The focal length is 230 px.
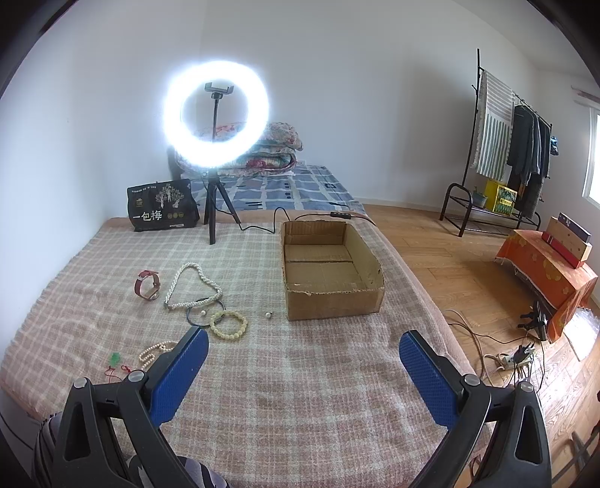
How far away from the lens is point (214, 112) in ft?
1.479

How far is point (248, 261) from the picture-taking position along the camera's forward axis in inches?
20.23

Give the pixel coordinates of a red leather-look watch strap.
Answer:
[146, 284]

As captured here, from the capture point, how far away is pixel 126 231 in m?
0.610

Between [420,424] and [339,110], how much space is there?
188.8cm

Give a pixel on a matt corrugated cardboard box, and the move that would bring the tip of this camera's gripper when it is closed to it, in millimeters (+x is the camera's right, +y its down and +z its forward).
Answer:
(330, 300), offset (43, 25, 221)

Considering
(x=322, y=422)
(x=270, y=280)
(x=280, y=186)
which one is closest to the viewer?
(x=322, y=422)

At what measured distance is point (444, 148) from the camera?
166.2 centimetres

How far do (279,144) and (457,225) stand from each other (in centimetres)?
154.9

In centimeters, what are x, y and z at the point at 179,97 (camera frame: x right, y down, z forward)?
(-29.9, -40.0, 40.0)

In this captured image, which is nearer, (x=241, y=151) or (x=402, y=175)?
(x=241, y=151)

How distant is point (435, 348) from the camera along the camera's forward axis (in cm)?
32.7

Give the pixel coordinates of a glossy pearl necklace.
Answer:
[193, 285]

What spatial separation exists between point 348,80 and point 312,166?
2.585 ft

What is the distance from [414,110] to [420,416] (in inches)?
82.19

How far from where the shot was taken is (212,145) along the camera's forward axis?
498 mm

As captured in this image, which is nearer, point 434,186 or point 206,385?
point 206,385

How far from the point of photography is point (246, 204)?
87.4cm

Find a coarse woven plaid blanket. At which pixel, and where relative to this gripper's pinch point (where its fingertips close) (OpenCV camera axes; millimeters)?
(300, 375), offset (-3, 122, 161)

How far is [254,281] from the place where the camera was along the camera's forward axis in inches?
17.82

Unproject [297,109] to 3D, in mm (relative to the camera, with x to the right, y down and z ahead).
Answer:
(-37, -1149, 1479)
